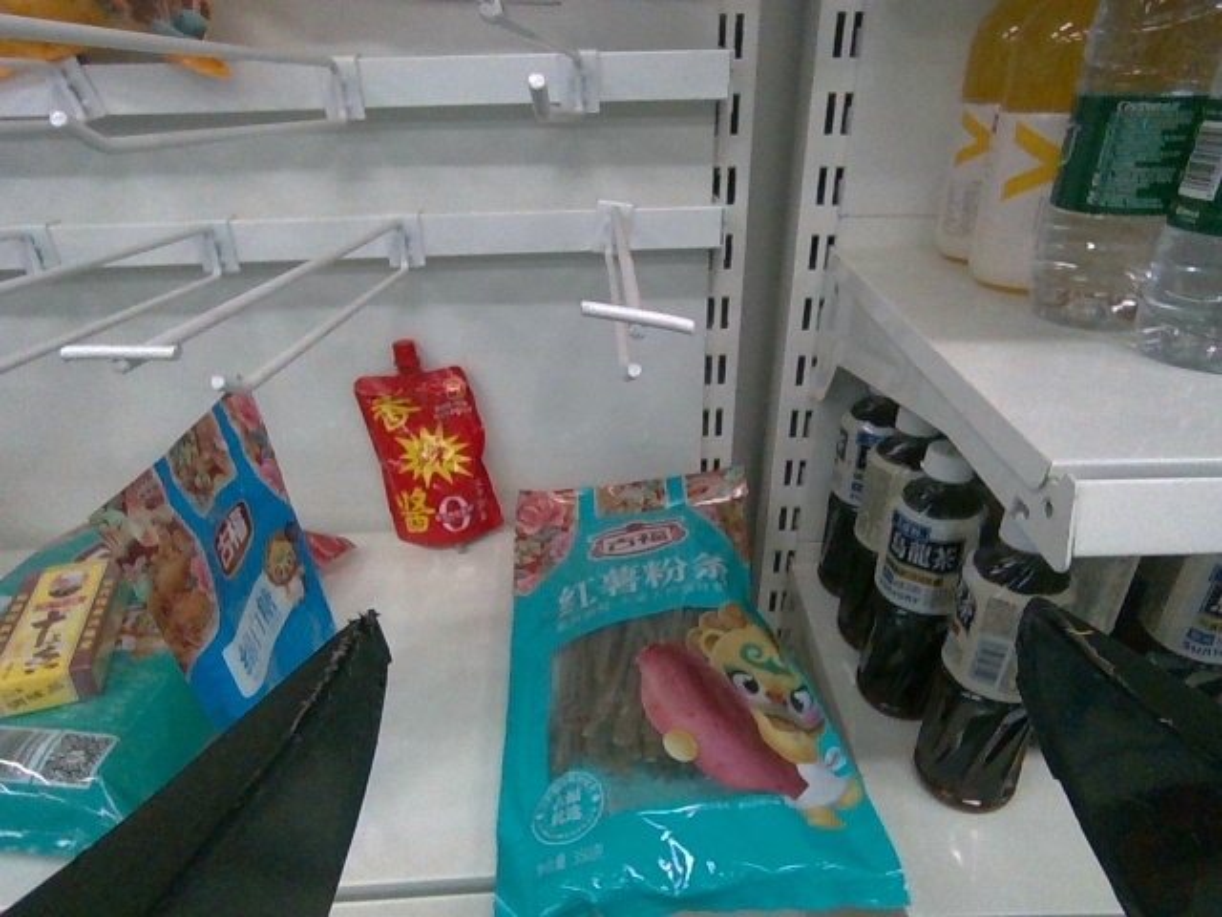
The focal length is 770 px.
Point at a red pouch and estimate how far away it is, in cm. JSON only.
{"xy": [430, 459], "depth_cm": 63.8}
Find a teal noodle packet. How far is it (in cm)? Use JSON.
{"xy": [680, 707], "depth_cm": 44.1}
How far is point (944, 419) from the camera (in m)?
0.381
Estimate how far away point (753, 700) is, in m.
0.452
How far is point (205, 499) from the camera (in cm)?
36.6
